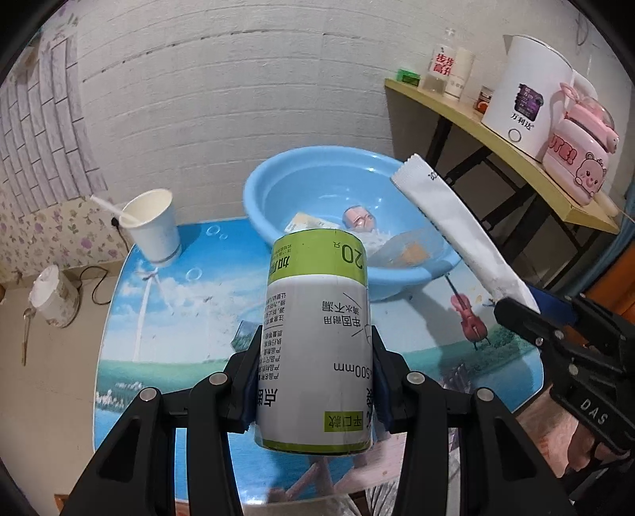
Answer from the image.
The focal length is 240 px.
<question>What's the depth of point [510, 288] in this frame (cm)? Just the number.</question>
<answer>11</answer>
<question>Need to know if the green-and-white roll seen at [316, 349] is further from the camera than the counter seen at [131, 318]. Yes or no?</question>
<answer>no</answer>
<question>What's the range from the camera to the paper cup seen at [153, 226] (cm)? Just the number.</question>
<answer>22</answer>
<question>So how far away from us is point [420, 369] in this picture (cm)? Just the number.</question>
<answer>23</answer>
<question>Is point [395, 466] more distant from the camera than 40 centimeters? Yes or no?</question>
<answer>no</answer>
